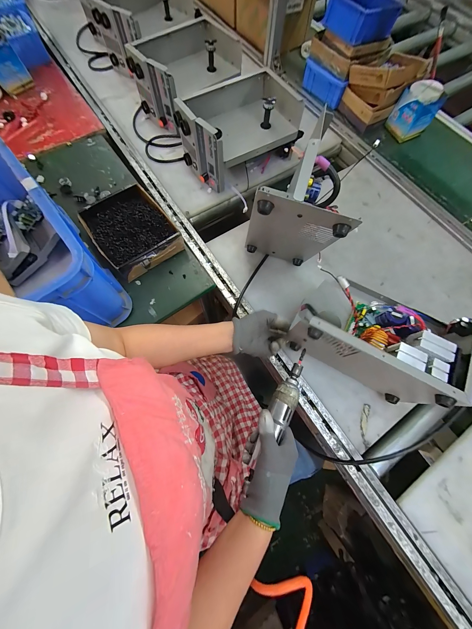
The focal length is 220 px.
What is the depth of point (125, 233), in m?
0.516
